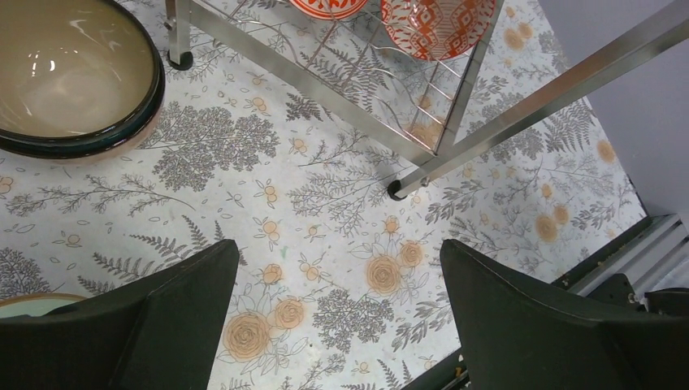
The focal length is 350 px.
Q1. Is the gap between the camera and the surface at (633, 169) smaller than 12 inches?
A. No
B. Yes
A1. A. No

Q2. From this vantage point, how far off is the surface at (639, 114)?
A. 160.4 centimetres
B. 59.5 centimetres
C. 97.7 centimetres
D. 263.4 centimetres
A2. B. 59.5 centimetres

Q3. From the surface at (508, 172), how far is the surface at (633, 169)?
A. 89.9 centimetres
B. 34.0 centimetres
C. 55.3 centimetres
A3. B. 34.0 centimetres

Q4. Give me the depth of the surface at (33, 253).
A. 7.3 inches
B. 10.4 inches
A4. B. 10.4 inches

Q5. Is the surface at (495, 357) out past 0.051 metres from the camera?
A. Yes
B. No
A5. A. Yes

